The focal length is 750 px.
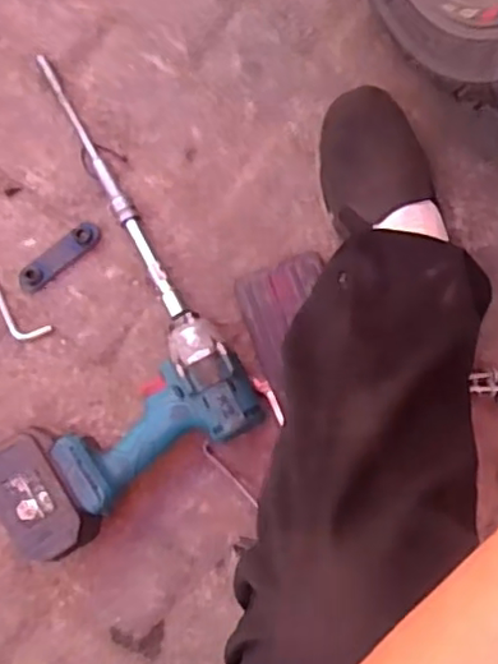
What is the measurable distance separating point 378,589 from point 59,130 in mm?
657

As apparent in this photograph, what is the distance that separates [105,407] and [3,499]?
0.456ft

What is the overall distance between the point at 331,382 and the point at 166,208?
1.320ft

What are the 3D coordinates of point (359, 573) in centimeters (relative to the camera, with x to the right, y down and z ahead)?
(4.4, 9.6, 29.1)

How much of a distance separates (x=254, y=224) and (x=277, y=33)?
0.201 m

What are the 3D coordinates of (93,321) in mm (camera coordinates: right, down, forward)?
(-160, -10, 798)

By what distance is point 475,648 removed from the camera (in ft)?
0.734

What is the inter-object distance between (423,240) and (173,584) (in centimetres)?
42.6

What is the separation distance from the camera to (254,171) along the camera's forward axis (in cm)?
79.5

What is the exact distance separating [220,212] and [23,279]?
0.216m

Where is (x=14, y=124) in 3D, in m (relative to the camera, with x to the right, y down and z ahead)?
(-0.246, -0.218, 0.823)

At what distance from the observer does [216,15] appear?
812mm

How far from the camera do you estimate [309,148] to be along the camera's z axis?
78.7 cm

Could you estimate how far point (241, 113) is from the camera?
31.45 inches

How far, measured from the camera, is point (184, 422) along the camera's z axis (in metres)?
0.737

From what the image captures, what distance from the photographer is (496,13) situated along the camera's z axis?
569 mm

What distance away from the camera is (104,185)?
0.786m

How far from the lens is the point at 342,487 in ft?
1.107
